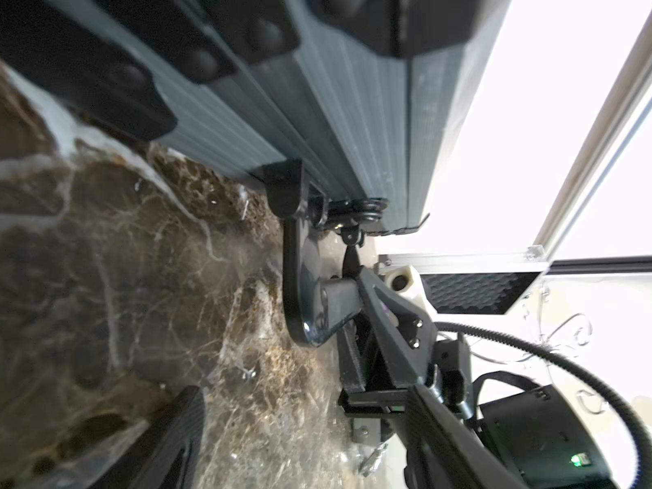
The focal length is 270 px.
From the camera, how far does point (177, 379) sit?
9.2 cm

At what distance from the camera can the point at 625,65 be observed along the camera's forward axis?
0.432 metres

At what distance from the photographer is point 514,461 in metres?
0.214

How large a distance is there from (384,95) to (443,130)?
2.8 centimetres

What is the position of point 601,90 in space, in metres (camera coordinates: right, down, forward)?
(0.420, -0.222, 0.461)

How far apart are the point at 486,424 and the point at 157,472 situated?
249 millimetres

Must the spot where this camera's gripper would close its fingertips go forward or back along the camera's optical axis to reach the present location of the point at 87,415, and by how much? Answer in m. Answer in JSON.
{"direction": "back", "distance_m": 0.031}

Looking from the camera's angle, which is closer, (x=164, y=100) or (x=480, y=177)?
(x=164, y=100)

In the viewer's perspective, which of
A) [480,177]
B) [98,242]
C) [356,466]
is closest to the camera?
[98,242]

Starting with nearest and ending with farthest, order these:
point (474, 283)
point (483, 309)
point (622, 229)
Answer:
point (474, 283), point (483, 309), point (622, 229)

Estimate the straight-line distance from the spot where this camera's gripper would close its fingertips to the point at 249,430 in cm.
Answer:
6.0

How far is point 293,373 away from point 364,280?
80 mm

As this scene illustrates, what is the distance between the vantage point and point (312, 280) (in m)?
0.102

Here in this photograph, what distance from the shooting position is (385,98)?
65mm

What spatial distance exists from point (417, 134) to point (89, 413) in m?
0.114

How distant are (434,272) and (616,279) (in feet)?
2.233

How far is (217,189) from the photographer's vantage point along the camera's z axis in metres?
0.120

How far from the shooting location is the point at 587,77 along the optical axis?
44.8 cm

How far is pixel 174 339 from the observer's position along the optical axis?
0.300ft

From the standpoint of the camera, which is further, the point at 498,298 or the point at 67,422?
the point at 498,298

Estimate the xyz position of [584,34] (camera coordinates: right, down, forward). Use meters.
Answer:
(0.349, -0.267, 0.405)

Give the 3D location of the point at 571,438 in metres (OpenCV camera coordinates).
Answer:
(0.169, 0.126, 0.205)

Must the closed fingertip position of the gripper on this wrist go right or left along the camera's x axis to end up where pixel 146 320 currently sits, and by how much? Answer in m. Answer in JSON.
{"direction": "left", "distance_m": 0.048}

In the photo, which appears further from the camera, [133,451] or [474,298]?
[474,298]

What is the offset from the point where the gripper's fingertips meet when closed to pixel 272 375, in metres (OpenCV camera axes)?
(-0.023, 0.022, 0.064)

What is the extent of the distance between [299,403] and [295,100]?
0.624 feet

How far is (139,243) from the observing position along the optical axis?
81 mm
